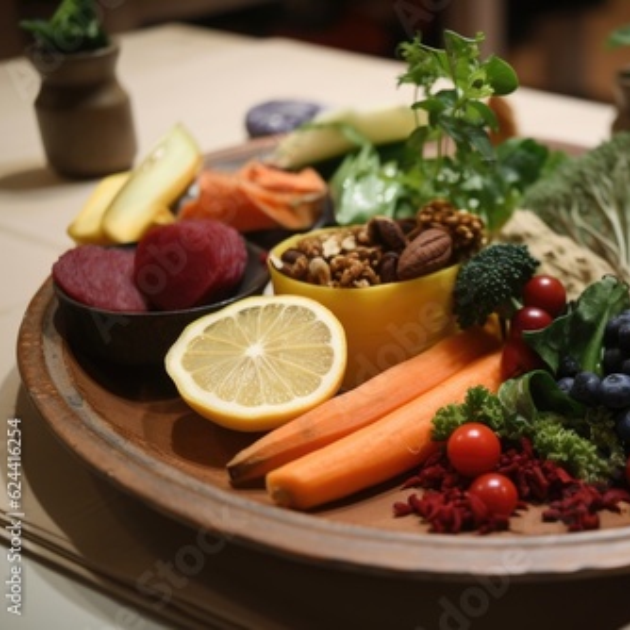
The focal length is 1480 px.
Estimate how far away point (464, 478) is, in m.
0.67
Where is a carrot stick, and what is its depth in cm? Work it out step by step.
Location: (363, 404)
Endpoints: (229, 476), (495, 332)
Size in the image = sqrt((495 - 229)^2 + (476 - 332)^2) = 302 px
Actual size ≈ 14.3 cm
Depth = focal length * actual size / size in the image = 1480 * 14.3 / 302 = 70.1 cm
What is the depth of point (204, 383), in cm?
68.9
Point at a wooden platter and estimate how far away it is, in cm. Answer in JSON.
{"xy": [380, 540], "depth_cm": 59.0}
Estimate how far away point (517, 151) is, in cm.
90.8
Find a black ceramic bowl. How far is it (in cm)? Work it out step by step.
Location: (144, 325)
Endpoints: (70, 344), (266, 283)
Size in the image = sqrt((266 - 70)^2 + (344 - 283)^2) = 205 px
Actual size ≈ 10.1 cm
Depth = focal length * actual size / size in the image = 1480 * 10.1 / 205 = 72.9 cm
